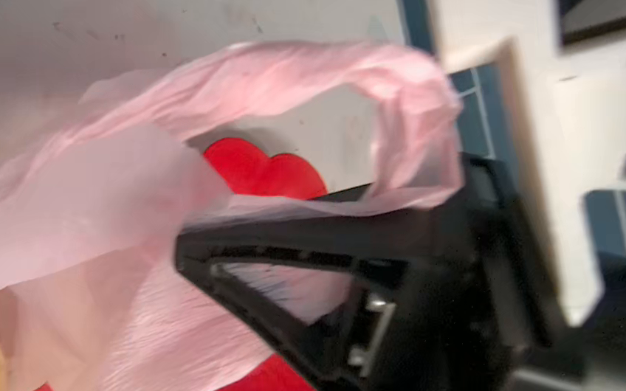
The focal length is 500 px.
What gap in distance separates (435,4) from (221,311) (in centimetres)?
11.7

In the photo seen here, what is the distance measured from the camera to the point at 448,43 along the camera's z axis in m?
0.119

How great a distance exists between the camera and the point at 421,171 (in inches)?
5.91

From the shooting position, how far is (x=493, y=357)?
0.122m

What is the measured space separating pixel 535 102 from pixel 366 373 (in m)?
0.080

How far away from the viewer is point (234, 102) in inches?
5.89

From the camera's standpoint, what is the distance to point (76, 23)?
38.9 cm

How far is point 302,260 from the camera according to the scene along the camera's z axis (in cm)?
15.0

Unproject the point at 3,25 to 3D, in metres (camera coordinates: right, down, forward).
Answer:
(-0.234, -0.122, 0.342)

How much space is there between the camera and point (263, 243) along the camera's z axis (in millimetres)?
153

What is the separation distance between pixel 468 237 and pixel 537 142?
30 millimetres

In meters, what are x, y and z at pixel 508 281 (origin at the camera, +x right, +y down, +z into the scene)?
(0.046, 0.021, 0.139)

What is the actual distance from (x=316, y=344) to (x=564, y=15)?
106mm

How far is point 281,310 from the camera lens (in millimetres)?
171

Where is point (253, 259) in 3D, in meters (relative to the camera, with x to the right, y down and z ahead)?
(-0.020, 0.020, 0.157)

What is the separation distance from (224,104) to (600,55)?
87mm

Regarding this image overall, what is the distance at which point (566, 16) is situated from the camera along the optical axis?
11.6 centimetres
